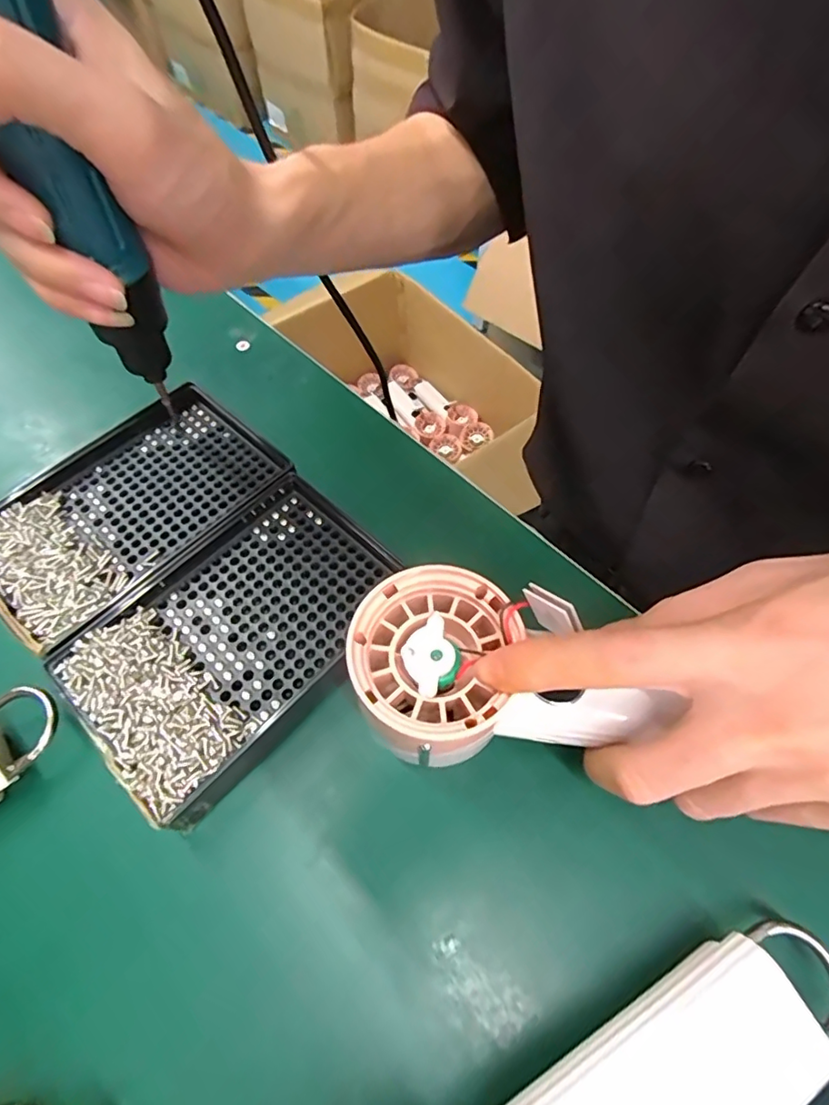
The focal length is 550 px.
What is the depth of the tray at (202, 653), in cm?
24.3
